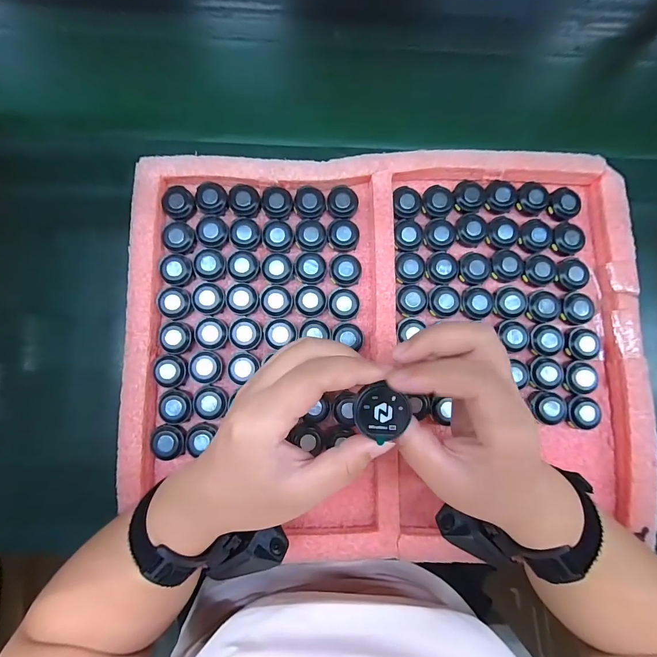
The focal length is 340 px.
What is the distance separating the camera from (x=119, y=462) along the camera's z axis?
28.7 centimetres

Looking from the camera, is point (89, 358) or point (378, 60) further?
point (378, 60)

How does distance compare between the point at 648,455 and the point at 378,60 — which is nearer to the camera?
the point at 648,455

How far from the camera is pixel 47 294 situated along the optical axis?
0.404 m

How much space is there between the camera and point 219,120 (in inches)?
40.31

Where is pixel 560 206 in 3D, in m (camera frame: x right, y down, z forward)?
(0.220, -0.115, 0.318)

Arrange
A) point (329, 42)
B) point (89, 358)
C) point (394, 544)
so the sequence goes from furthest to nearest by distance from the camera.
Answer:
point (329, 42)
point (89, 358)
point (394, 544)

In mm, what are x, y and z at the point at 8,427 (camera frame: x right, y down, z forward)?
(-348, 107, 365)

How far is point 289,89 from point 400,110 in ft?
1.170

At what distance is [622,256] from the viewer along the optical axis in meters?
0.311

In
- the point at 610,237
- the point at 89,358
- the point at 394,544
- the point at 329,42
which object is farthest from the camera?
the point at 329,42

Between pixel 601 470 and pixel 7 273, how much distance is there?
63.1cm

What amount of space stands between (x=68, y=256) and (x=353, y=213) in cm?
36.6

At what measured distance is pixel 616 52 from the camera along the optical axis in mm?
663

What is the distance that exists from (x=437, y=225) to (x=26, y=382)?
0.480 m

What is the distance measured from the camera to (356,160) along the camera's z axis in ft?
1.028

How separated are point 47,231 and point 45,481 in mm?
304

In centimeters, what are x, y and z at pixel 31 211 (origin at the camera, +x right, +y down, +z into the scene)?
(-34.6, -13.7, 39.2)

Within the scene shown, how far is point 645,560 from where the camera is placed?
9.68 inches

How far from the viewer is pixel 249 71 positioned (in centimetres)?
96.8

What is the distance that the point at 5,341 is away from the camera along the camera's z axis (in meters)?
0.364

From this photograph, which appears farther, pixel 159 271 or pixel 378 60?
pixel 378 60

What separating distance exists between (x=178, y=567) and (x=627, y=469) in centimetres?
36.5
